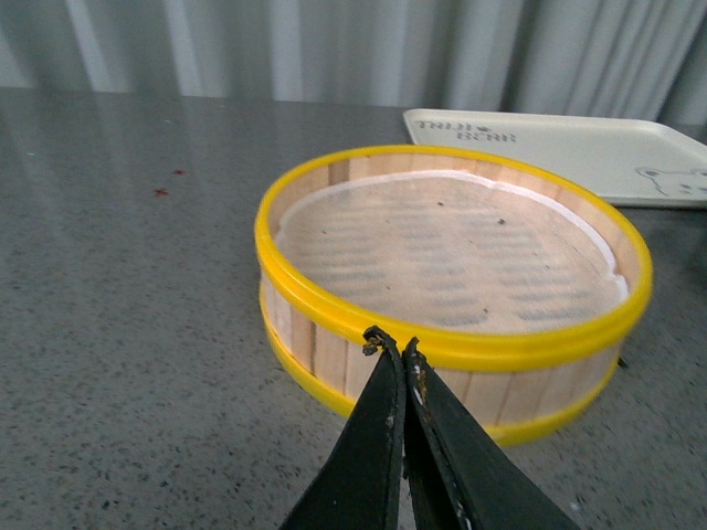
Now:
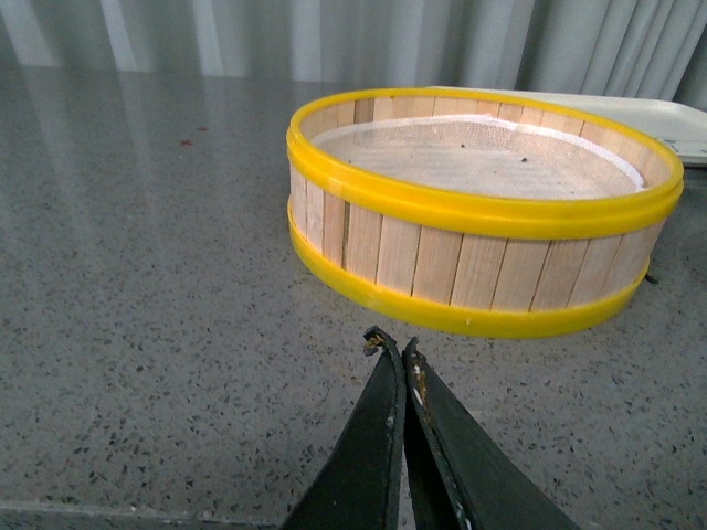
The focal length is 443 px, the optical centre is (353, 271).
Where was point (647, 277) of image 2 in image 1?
[619, 363]
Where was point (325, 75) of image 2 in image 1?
[307, 94]
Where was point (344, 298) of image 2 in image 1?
[314, 401]
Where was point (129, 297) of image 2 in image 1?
[98, 408]
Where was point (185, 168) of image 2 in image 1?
[159, 227]
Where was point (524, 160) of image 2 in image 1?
[501, 222]
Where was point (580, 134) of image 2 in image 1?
[557, 198]
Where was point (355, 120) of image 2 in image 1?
[330, 182]
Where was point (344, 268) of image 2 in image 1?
[313, 375]
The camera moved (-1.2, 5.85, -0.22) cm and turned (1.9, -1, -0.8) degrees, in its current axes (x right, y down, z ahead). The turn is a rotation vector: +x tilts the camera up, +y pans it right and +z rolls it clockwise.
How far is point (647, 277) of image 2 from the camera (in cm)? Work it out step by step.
Same point in image 1: (619, 363)
Lens distortion: small
Without the rotation = (619, 363) rotated by (-1.9, 1, 0.8) degrees = (630, 383)
Disparity in y = 383 - 277 = 106 px
Pixels from centre = 383 - 271 = 112 px
Depth = (focal length · move down - pixels from centre · move ahead) / disparity = (443 · 5.85 - 112 · (-0.22)) / 106 = (2591.55 - (-24.64)) / 106 = 2616.19 / 106 = 24.7 cm
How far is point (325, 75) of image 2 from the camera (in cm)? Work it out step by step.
Same point in image 1: (307, 94)
Lens distortion: small
Without the rotation = (307, 94) rotated by (-1.9, 1, 0.8) degrees = (318, 111)
Disparity in y = 111 - 75 = 36 px
Pixels from centre = 111 - 271 = -160 px
Depth = (focal length · move down - pixels from centre · move ahead) / disparity = (443 · 5.85 - (-160) · (-0.22)) / 36 = (2591.55 - 35.2) / 36 = 2556.35 / 36 = 71.0 cm
